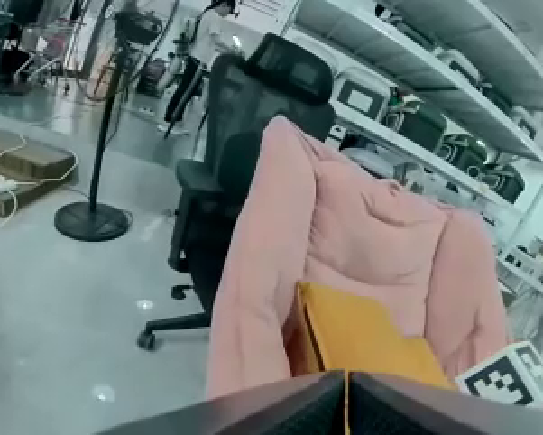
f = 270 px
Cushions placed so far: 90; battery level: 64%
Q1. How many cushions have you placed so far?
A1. 90 cushions

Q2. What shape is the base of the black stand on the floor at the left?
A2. Round, like a disc

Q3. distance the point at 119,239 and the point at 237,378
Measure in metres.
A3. 1.51 metres

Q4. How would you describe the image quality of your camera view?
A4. The view is tilted and somewhat soft, with a cool greenish tint over the background.

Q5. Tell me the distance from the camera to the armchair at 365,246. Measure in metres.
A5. 0.54 metres

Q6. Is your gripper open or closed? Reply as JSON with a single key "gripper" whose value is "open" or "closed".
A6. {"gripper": "closed"}

